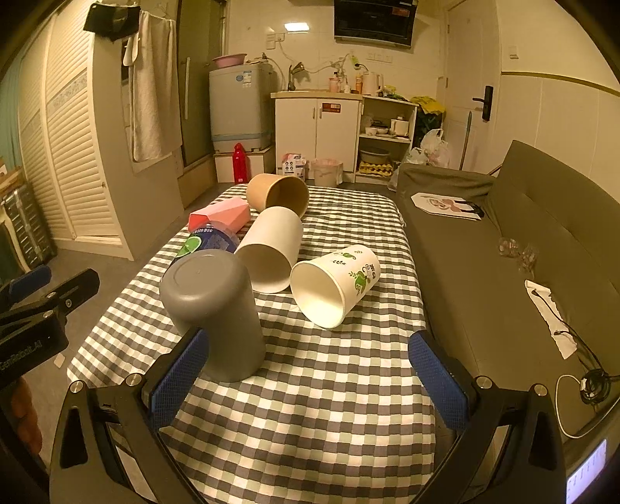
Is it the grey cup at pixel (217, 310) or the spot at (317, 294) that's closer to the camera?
The grey cup at pixel (217, 310)
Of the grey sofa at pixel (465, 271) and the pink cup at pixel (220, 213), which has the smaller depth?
The pink cup
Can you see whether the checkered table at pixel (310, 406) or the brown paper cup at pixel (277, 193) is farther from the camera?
The brown paper cup
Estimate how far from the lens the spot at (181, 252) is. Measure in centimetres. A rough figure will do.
Approx. 24 centimeters
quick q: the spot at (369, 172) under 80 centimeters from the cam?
No
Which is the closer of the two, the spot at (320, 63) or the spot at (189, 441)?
The spot at (189, 441)
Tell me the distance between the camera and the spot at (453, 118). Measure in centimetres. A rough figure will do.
Approx. 149 centimeters
